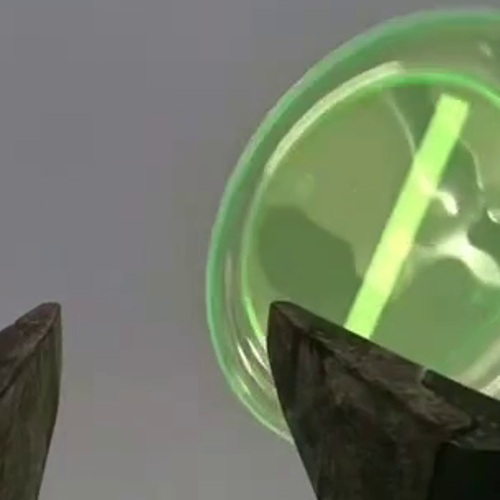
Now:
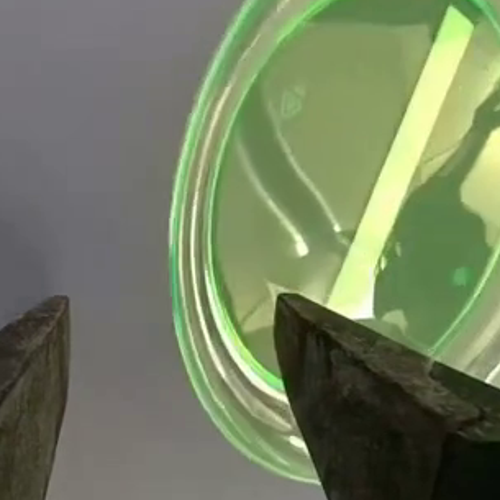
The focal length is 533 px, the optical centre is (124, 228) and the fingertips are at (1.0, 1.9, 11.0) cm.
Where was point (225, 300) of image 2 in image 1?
[256, 316]
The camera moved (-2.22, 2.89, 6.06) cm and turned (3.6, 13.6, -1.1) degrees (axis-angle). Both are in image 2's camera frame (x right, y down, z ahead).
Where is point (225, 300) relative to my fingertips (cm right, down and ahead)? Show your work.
In image 1: (256, 316)
Lens distortion: small
With the camera's turn undone = (256, 316) rotated by (-3.6, -13.6, 1.1) degrees = (126, 349)
Parallax in x = 126 - 225 = -99 px
Pixels from centre = 126 - 124 = 2 px
Depth = (focal length * move right - pixels from centre * move ahead) / parallax = (533 * (-2.22) - 2 * 6.06) / (-99) = (-1183.26 - 12.12) / (-99) = -1195.38 / (-99) = 12.1 cm
Right of the camera = (x - centre x) * depth / focal length = (225 - 124) * 12.1 / 533 = 2.3 cm
Down from the camera = (y - centre y) * depth / focal length = (300 - 228) * 12.1 / 533 = 1.6 cm
From the fingertips = (right, down, depth) - fingertips = (2.3, 1.6, 12.1) - (1.0, 1.9, 11.0) = (1.3, -0.3, 1.1) cm
Would closing now pinch that exact spot? maybe
